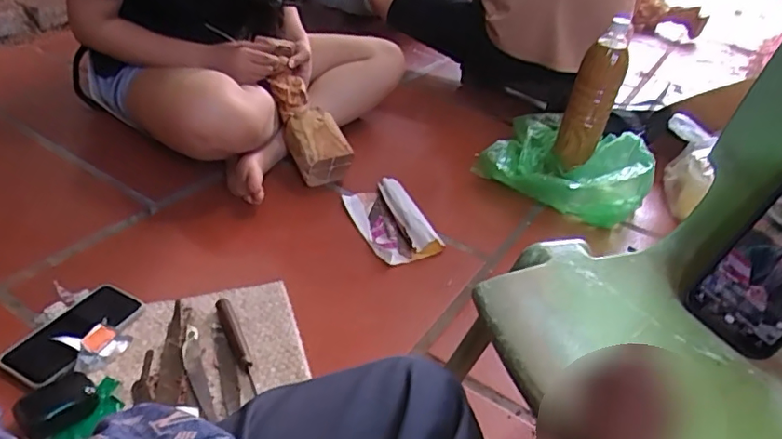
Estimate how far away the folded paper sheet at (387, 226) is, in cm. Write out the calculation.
Edges: (381, 178), (436, 254)
True size ≈ 16.1 cm
Size in the image = √((436 − 381)² + (254 − 178)²) = 94 px
Focal length ≈ 560 px
Distance from the camera = focal length × true size ÷ size in the image = 560 × 16.1 ÷ 94 = 95.9 cm
